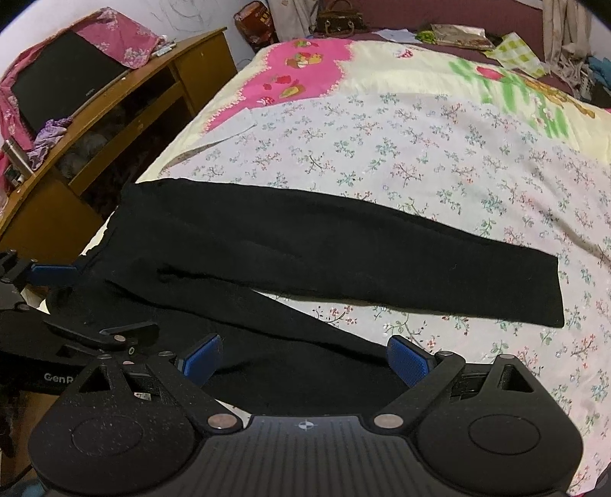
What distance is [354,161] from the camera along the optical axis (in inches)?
18.56

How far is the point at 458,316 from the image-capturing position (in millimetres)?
308

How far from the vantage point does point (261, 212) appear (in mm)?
428

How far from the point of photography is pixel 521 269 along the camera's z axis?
1.037ft

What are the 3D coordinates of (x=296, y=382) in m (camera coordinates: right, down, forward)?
(-0.015, 0.131, 0.299)

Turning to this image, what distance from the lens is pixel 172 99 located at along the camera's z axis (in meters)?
0.89

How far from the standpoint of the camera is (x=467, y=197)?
399 millimetres

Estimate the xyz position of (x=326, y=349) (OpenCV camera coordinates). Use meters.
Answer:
(0.019, 0.094, 0.310)

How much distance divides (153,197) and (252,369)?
399 mm

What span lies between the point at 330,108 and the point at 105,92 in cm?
104.7

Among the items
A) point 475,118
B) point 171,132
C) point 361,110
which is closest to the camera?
point 475,118

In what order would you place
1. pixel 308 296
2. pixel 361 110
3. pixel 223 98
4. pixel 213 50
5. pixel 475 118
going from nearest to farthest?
1. pixel 308 296
2. pixel 475 118
3. pixel 361 110
4. pixel 223 98
5. pixel 213 50

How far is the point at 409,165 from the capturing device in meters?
0.45

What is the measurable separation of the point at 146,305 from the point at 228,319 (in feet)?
0.53

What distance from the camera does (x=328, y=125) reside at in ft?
1.76

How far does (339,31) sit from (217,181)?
157.3cm

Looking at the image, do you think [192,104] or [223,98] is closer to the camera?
[223,98]

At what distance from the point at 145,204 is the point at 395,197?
1.530ft

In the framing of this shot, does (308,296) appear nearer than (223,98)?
Yes

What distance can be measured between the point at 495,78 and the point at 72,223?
1421 millimetres

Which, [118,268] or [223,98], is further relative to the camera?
[223,98]

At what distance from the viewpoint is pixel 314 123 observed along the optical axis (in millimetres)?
551

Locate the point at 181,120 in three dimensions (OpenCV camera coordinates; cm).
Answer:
(-59.3, -67.2, 107.3)
